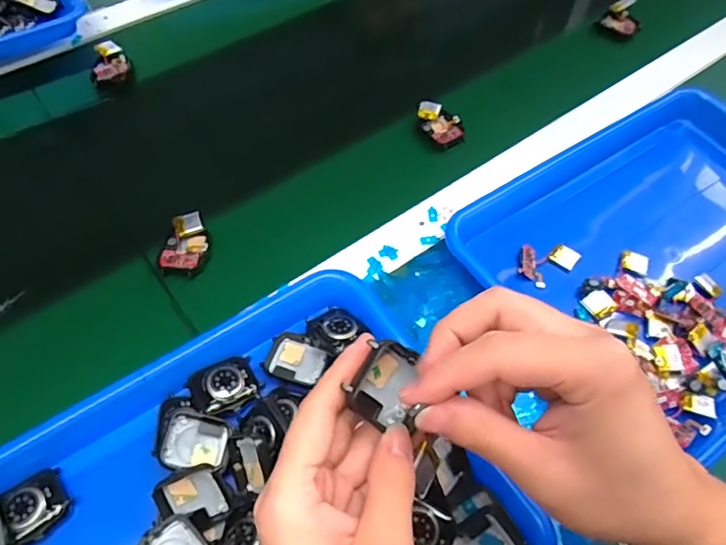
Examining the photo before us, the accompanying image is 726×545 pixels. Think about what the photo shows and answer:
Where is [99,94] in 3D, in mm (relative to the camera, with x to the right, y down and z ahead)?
(-274, -184, 552)

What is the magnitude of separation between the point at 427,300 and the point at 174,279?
0.205 meters

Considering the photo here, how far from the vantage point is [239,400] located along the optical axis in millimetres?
361

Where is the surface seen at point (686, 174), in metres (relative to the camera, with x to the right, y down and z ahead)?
(0.450, -0.136, 0.728)

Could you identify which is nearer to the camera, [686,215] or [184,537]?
[184,537]

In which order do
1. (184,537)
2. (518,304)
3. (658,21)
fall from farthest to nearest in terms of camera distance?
1. (658,21)
2. (184,537)
3. (518,304)

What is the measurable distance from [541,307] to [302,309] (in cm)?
21.3

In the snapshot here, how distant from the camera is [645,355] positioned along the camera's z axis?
0.377 metres

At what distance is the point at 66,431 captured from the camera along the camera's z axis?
0.351 meters

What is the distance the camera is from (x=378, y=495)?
21.7 centimetres

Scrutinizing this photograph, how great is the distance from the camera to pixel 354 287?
39.6cm

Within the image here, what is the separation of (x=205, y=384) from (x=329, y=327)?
0.307ft

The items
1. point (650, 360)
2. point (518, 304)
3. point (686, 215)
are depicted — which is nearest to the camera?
point (518, 304)

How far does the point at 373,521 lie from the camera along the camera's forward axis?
0.208 meters

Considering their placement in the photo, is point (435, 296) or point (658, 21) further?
point (658, 21)

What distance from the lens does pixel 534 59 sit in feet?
1.793

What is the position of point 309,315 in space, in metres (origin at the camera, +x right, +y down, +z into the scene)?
(-0.042, 0.033, 0.405)

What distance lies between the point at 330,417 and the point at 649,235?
771 mm

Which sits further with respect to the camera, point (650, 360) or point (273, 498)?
point (650, 360)

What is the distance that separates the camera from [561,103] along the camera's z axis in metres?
0.546

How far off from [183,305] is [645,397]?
1.117 feet

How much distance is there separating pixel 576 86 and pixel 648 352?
1.012 feet

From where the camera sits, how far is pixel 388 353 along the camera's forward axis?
9.69 inches
